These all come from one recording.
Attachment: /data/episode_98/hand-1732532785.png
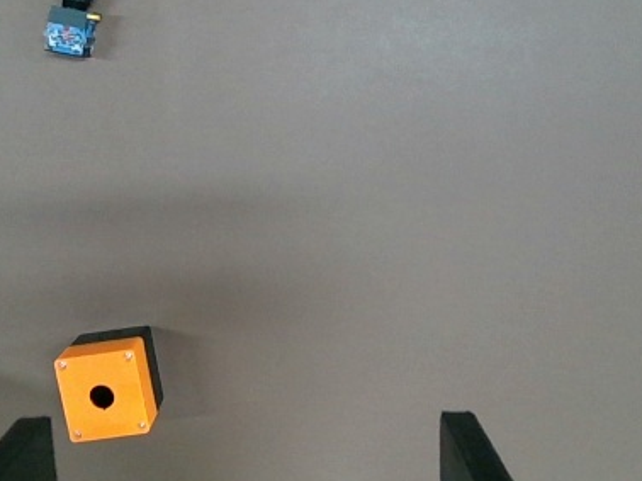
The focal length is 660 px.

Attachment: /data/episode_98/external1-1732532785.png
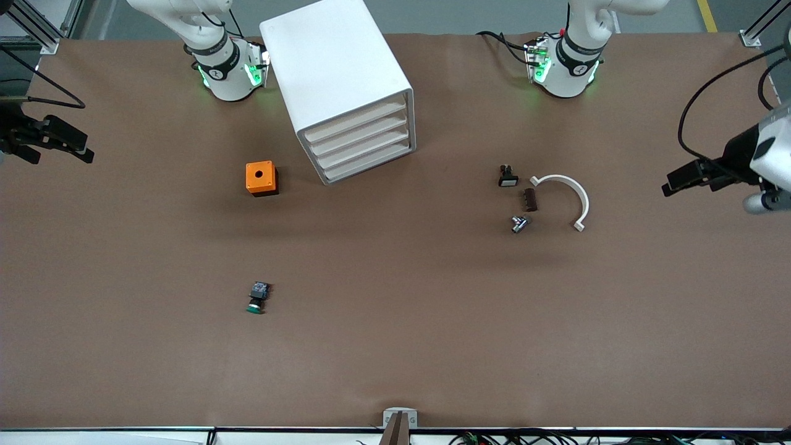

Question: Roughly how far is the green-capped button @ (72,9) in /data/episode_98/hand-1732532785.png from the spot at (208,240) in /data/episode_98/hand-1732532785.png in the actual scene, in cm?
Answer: Roughly 23.7 centimeters.

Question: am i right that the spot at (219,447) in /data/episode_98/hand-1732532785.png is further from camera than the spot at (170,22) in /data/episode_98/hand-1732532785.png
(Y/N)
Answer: Y.

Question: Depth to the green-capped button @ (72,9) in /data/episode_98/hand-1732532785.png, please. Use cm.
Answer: Roughly 54.0 centimeters.

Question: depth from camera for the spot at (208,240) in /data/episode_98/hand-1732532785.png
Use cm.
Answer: Roughly 61.6 centimeters.

